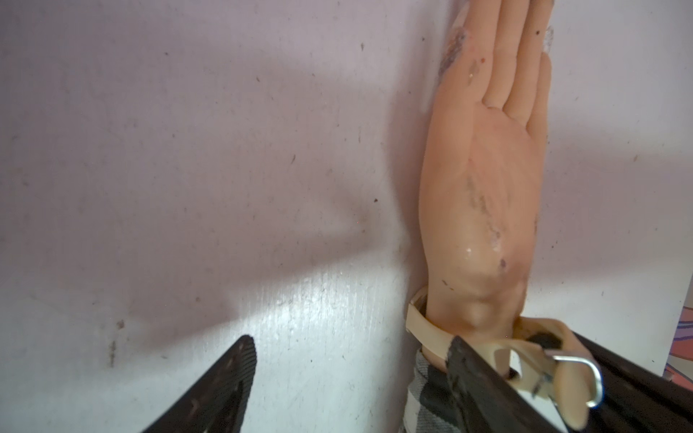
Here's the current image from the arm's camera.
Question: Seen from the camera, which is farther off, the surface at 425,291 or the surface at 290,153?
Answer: the surface at 425,291

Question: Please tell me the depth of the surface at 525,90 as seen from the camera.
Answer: about 125 millimetres

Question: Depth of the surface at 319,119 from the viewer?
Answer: about 105 millimetres

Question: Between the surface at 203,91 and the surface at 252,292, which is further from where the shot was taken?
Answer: the surface at 252,292

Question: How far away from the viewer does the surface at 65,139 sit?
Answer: about 76 millimetres

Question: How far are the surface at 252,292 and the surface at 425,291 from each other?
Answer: about 97 millimetres

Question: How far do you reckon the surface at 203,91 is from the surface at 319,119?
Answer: about 44 millimetres

